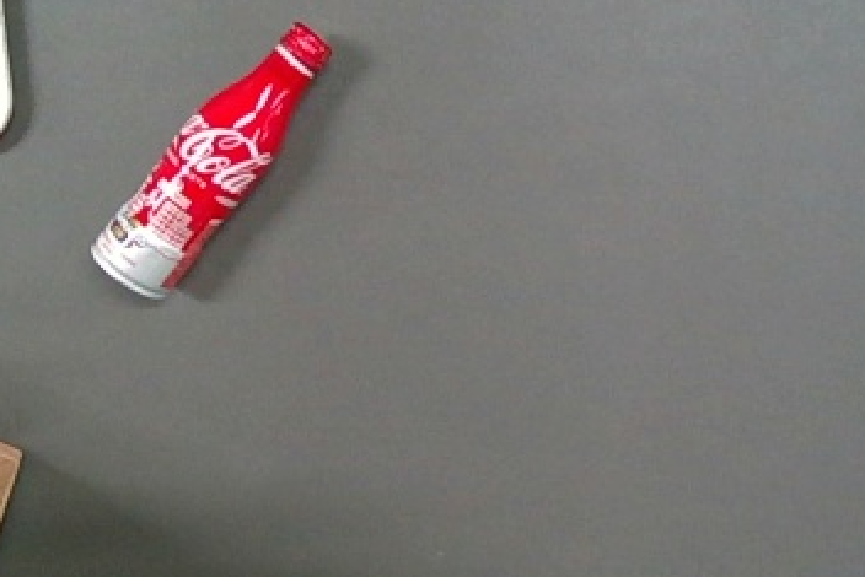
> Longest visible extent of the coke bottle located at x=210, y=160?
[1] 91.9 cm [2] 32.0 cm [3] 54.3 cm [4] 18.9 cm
[4]
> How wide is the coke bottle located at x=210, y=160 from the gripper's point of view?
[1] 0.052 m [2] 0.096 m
[1]
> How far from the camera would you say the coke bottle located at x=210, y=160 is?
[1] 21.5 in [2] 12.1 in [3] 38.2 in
[1]
